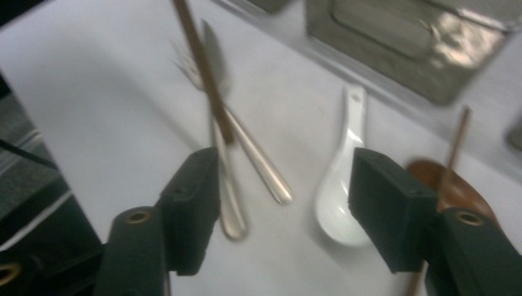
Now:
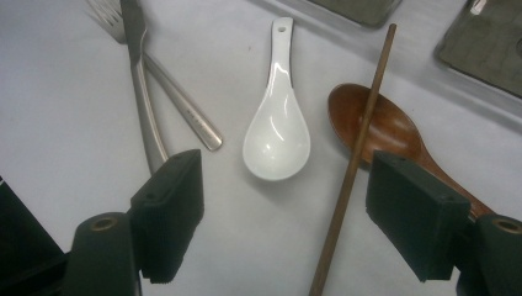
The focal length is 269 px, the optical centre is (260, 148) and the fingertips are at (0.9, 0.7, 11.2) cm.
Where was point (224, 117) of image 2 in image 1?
[294, 172]
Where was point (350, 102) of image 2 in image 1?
[424, 177]
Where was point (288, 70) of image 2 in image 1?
[362, 138]
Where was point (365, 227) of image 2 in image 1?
out of view
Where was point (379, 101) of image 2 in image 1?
[454, 179]
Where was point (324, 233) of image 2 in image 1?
out of view
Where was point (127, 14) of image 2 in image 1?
[208, 62]
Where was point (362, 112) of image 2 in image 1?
[435, 187]
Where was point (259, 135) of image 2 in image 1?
[331, 195]
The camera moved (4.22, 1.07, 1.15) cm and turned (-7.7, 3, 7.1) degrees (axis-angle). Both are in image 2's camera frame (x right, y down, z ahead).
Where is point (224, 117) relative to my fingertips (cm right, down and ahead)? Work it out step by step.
Match in image 1: (294, 172)
Lens distortion: small
Corrected for the turn = (294, 172) rotated by (7.7, -3, -7.1) degrees = (280, 132)
Shift in x = 280 - 224 = 56 px
Pixels from centre = 280 - 260 = 20 px
Depth = (focal length × move right - pixels from centre × move ahead) / shift = (269 × 4.22 - 20 × 1.15) / 56 = (1135.18 - 23) / 56 = 1112.18 / 56 = 19.9 cm
Right of the camera = (x - centre x) × depth / focal length = (224 - 260) × 19.9 / 269 = -2.7 cm
Down from the camera = (y - centre y) × depth / focal length = (117 - 148) × 19.9 / 269 = -2.3 cm
From the fingertips = (right, down, depth) - fingertips = (-2.7, -2.3, 19.9) - (0.9, 0.7, 11.2) = (-3.6, -3.0, 8.7) cm
Between the fingers? no
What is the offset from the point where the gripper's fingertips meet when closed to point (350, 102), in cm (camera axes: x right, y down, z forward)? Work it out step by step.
Match in image 1: (424, 177)
Lens distortion: small
Corrected for the turn = (424, 177) rotated by (7.7, -3, -7.1) degrees = (405, 122)
Shift in x = 405 - 350 = 55 px
Pixels from centre = 405 - 260 = 145 px
Depth = (focal length × move right - pixels from centre × move ahead) / shift = (269 × 4.22 - 145 × 1.15) / 55 = (1135.18 - 166.75) / 55 = 968.43 / 55 = 17.6 cm
Right of the camera = (x - centre x) × depth / focal length = (350 - 260) × 17.6 / 269 = 5.9 cm
Down from the camera = (y - centre y) × depth / focal length = (102 - 148) × 17.6 / 269 = -3.0 cm
From the fingertips = (right, down, depth) - fingertips = (5.9, -3.0, 17.6) - (0.9, 0.7, 11.2) = (5.0, -3.7, 6.4) cm
Between the fingers? no
